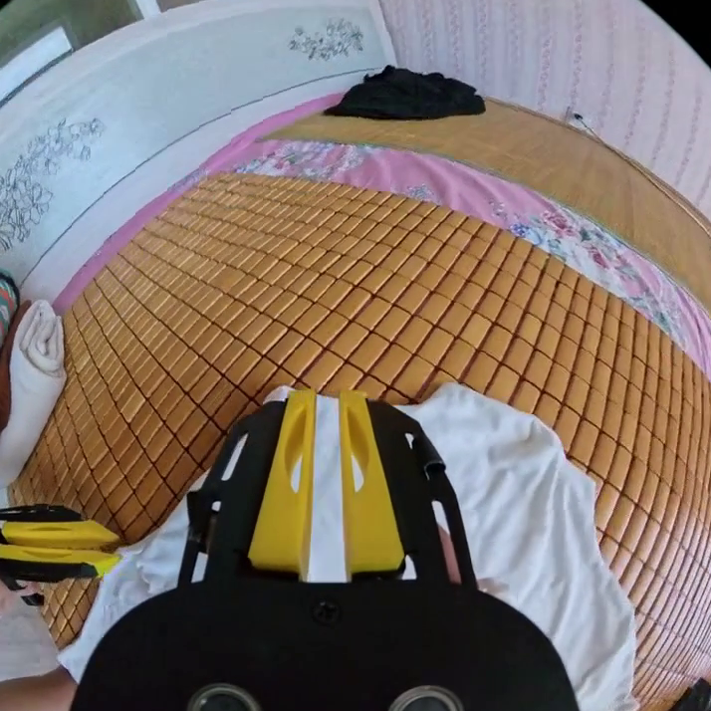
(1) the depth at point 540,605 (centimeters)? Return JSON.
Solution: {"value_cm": 12.6}
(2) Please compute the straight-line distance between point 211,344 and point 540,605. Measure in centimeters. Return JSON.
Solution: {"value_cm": 38.0}
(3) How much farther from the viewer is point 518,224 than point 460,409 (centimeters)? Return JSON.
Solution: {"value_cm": 12.9}
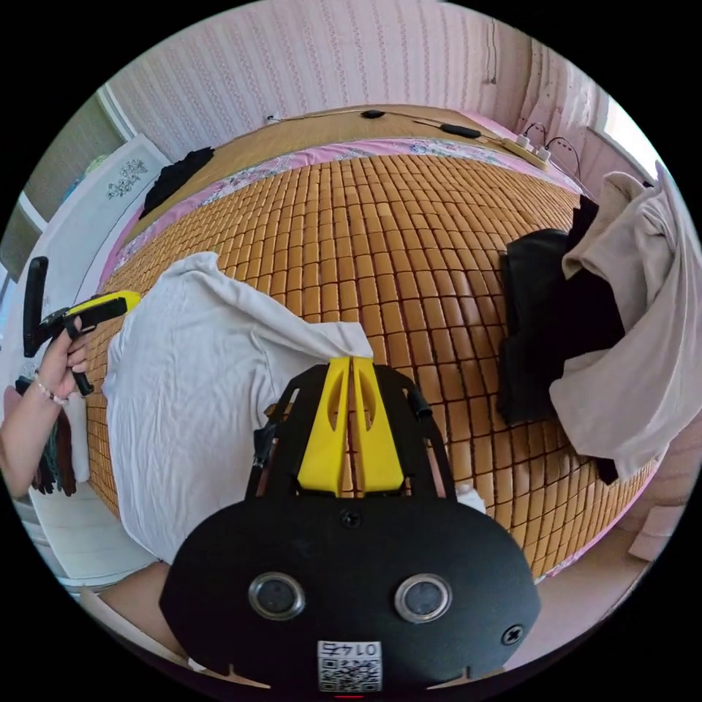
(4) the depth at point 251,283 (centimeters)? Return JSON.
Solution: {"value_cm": 24.7}
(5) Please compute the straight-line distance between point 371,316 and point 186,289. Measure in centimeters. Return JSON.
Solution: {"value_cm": 30.1}
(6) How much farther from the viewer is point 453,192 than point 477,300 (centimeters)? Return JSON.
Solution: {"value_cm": 5.6}
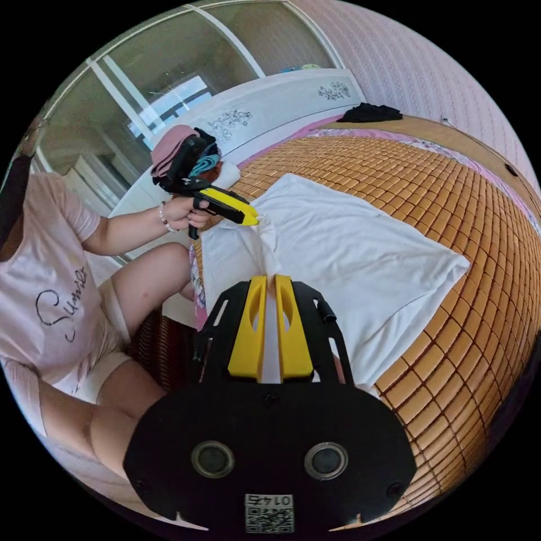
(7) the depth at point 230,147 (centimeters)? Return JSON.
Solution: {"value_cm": 76.7}
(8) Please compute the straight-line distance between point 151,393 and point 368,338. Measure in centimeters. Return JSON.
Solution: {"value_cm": 40.3}
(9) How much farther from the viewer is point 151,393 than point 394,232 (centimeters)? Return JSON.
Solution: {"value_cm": 4.0}
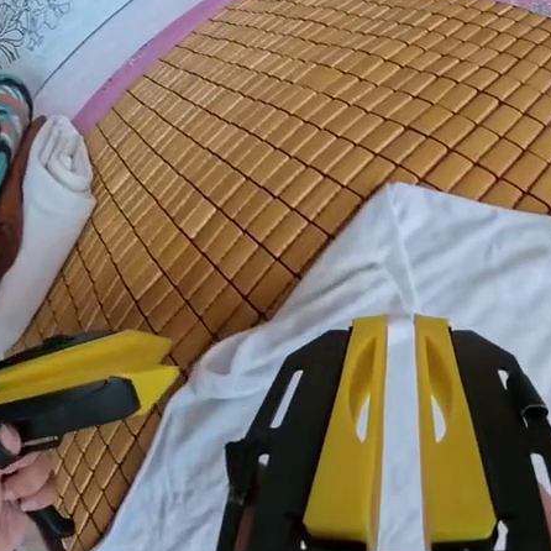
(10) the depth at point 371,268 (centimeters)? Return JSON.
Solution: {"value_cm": 22.4}
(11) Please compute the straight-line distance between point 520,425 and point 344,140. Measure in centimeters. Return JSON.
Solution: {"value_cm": 27.3}
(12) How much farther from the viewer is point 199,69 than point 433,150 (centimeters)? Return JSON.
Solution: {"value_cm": 22.6}
